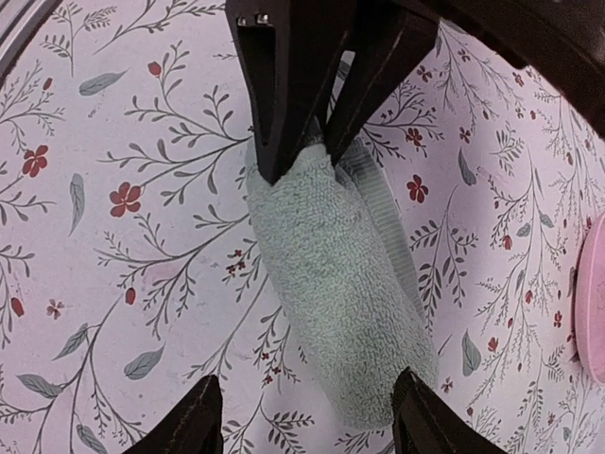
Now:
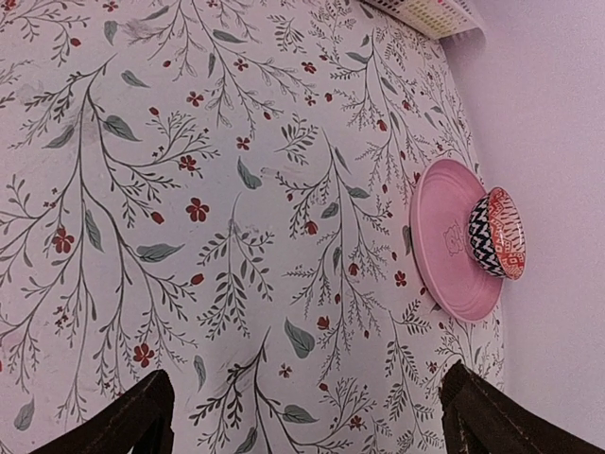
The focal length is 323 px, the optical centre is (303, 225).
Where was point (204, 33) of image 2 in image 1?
hidden
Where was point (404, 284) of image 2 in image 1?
[559, 325]
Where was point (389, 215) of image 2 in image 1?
[564, 251]
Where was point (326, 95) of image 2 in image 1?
[531, 112]
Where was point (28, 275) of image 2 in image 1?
[208, 202]
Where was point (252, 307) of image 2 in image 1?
[443, 309]
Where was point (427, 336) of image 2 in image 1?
[558, 385]
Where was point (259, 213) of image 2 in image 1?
[470, 212]
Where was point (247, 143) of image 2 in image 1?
[468, 136]
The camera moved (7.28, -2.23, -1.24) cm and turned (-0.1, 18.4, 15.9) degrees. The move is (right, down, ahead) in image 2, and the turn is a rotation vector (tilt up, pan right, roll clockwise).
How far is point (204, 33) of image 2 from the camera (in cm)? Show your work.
In image 1: hidden, so can't triangulate
Depth by eye ≈ 25.3 cm
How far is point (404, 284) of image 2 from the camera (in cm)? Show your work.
In image 1: (559, 325)
Lens distortion: too large to triangulate
Depth by eye ≈ 30.5 cm
